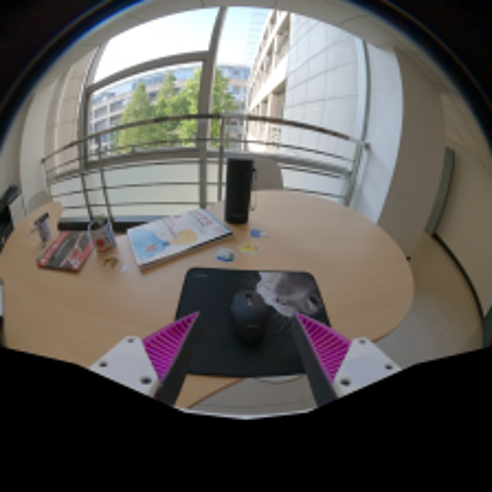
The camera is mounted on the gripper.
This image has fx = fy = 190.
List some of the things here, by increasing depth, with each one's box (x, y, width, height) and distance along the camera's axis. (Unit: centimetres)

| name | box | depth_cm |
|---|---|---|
| black computer mouse | [231, 290, 37, 55] | 30.4 |
| black mouse pad | [176, 268, 153, 110] | 37.9 |
| white mug | [88, 220, 28, 33] | 41.0 |
| blue sticker | [217, 248, 18, 13] | 48.4 |
| white magazine | [127, 209, 106, 59] | 50.6 |
| yellow sticker | [237, 242, 20, 13] | 51.5 |
| black tumbler | [224, 158, 31, 66] | 52.3 |

